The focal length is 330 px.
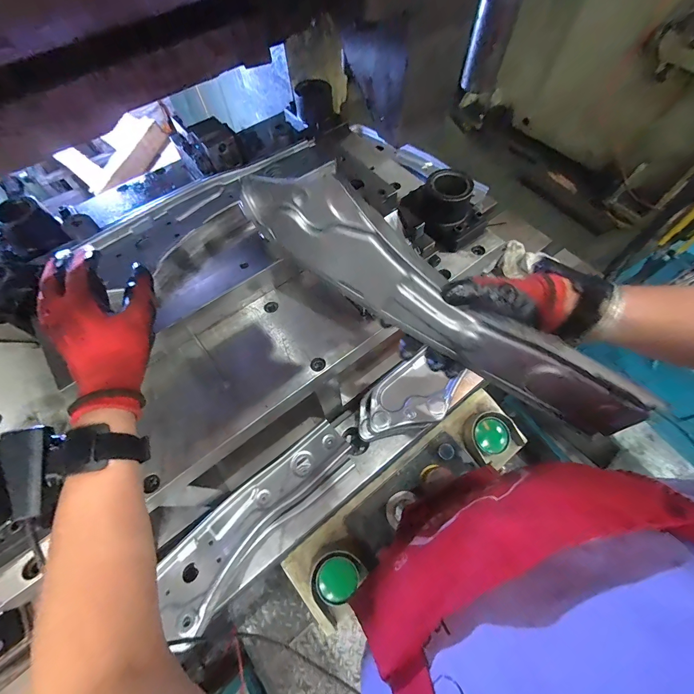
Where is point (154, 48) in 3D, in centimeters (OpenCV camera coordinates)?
(-13.7, -21.3, 23.3)

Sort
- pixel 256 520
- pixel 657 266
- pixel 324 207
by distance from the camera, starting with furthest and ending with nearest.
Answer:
pixel 657 266, pixel 256 520, pixel 324 207

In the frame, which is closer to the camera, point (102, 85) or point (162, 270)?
point (102, 85)

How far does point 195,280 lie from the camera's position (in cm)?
47.3

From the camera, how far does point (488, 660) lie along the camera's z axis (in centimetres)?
17.2

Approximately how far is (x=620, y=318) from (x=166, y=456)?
1.681 feet

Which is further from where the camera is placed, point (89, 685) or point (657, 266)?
point (657, 266)

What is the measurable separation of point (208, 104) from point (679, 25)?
213.8 centimetres

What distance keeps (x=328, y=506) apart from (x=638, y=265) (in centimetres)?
89.5

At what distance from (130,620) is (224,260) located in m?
0.415

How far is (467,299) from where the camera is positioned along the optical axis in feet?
0.901

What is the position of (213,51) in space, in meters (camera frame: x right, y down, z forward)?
(-0.104, -0.230, 0.255)

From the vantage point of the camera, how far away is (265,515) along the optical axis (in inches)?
20.72

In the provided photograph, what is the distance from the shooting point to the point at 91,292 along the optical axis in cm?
29.7

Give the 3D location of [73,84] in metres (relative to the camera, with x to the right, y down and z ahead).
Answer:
(-0.186, -0.178, 0.222)

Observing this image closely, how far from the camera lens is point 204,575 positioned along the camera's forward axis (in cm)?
49.2

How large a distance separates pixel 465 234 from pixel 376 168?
0.750ft

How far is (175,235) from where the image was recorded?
1.541ft

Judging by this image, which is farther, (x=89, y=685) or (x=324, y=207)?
(x=324, y=207)

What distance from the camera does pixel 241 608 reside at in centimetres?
113.7

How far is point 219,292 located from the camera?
0.481 m

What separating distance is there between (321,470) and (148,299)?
39.4cm

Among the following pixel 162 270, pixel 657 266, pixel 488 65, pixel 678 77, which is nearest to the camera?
pixel 488 65
